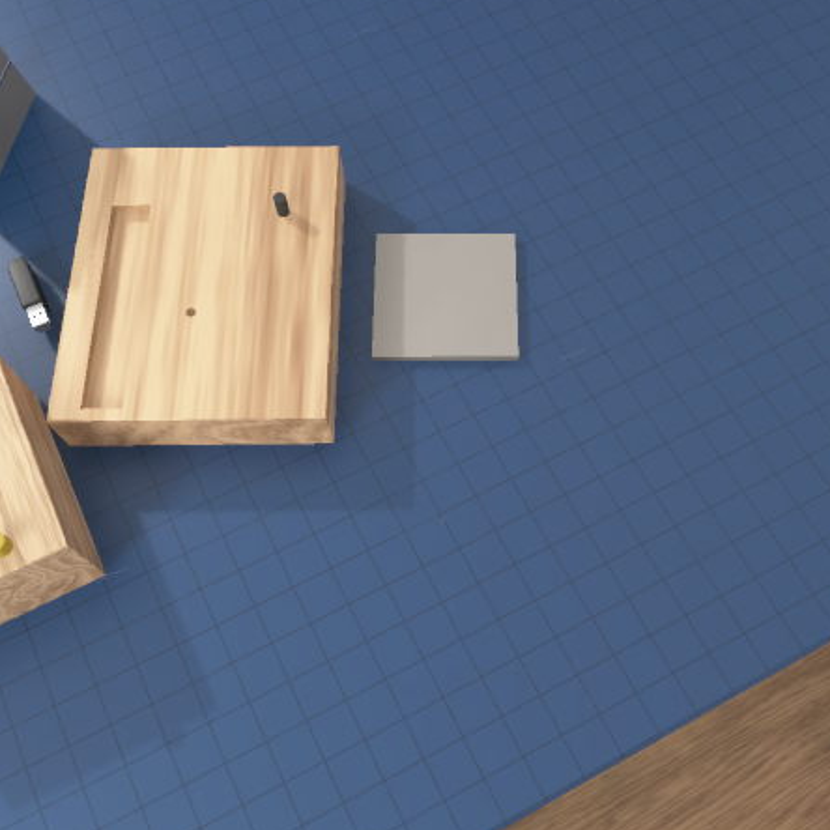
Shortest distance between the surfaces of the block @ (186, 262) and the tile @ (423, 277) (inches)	0.7 inches
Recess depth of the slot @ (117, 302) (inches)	0.2 inches
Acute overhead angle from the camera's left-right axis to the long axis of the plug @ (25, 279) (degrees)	64°
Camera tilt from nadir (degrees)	25°
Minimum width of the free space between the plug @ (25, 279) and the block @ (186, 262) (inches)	0.6 inches
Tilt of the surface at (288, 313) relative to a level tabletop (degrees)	0°
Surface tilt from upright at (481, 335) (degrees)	90°
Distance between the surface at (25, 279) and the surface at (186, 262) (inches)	3.4 inches
